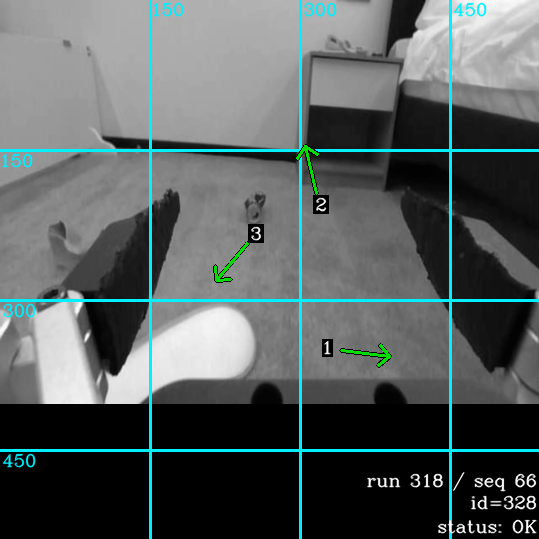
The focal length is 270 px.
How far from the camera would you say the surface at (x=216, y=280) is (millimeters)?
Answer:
691
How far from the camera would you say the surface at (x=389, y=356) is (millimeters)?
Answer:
533
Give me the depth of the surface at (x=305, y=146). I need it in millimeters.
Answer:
1251
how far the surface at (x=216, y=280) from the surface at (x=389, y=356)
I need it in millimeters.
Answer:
410
